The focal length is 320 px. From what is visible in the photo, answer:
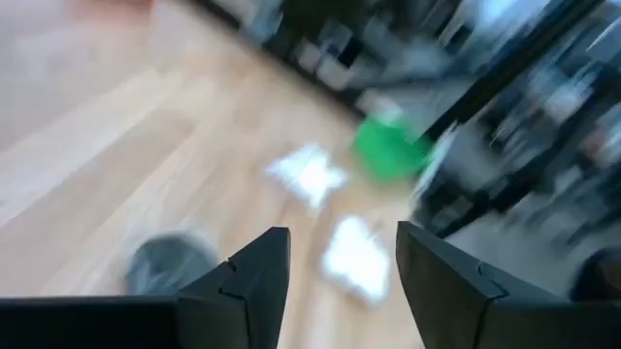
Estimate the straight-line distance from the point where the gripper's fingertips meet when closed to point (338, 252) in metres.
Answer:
0.29

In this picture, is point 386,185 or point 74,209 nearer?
point 74,209

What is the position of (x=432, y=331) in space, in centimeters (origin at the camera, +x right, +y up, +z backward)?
(3.1, -3.9, -8.0)

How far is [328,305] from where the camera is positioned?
33.5 cm

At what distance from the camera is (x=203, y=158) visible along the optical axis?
36.8 cm

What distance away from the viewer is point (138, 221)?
279 mm

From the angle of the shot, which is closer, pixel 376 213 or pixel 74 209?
pixel 74 209

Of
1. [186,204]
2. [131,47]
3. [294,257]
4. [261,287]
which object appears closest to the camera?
[261,287]

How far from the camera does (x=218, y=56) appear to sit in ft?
1.72

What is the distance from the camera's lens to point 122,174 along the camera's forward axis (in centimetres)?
29.9

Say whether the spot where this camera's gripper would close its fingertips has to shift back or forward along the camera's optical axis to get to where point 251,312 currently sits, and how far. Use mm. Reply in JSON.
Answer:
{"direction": "back", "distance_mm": 47}

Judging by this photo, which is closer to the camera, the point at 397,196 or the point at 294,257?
the point at 294,257

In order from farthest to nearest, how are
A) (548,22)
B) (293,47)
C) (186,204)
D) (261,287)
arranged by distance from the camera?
(293,47) > (548,22) > (186,204) > (261,287)

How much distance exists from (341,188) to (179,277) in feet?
0.91

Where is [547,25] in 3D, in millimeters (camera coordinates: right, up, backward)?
(377, 245, -500)

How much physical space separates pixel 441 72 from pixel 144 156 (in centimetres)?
53.2

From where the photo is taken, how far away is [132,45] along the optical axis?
42.2cm

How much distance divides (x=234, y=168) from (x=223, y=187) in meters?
0.04

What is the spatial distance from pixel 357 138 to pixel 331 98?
0.454ft

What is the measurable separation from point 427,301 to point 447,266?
0.02 meters

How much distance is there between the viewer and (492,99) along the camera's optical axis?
57.9 cm

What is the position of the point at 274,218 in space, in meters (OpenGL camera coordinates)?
(-0.046, -0.048, -0.370)

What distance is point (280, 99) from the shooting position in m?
0.55

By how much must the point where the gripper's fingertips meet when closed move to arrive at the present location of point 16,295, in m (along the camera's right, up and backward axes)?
(-0.204, -0.058, -0.095)

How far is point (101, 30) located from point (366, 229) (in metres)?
0.45

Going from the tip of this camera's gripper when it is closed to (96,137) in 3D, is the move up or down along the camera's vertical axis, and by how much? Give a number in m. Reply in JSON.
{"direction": "up", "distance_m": 0.059}

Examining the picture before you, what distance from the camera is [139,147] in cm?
32.7
